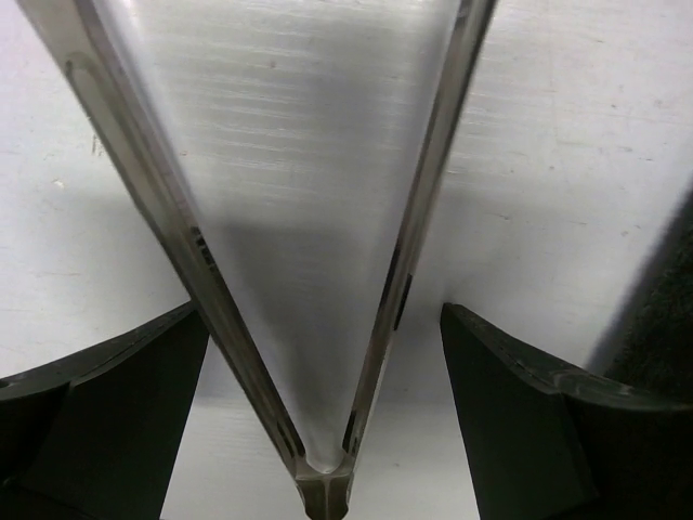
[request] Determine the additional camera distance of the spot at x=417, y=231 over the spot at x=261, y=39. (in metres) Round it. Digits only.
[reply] 0.03
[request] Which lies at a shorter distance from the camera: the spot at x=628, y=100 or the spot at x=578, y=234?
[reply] spot at x=628, y=100
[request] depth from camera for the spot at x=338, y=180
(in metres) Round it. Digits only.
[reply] 0.13
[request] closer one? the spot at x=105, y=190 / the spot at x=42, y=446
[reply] spot at x=42, y=446
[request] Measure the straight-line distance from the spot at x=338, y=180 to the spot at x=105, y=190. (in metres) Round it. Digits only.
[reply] 0.07
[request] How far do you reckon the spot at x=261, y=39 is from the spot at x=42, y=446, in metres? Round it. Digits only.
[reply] 0.10
